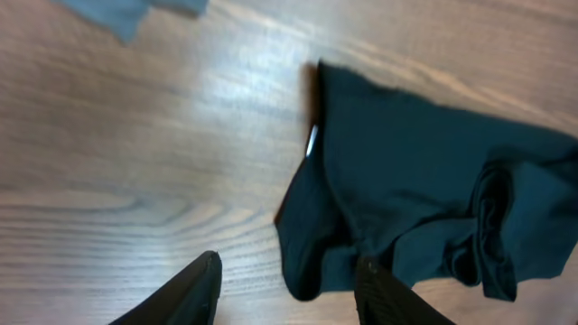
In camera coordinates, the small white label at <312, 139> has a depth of 26.4 centimeters.
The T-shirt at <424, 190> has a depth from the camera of 31.2 centimeters.
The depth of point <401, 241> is 30.1 centimeters.
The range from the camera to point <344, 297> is 32.1 centimeters.
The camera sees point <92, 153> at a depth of 21.2 centimeters.
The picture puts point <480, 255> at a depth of 32.8 centimeters.
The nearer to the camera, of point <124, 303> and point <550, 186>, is point <124, 303>.
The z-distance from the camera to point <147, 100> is 21.6 centimeters.
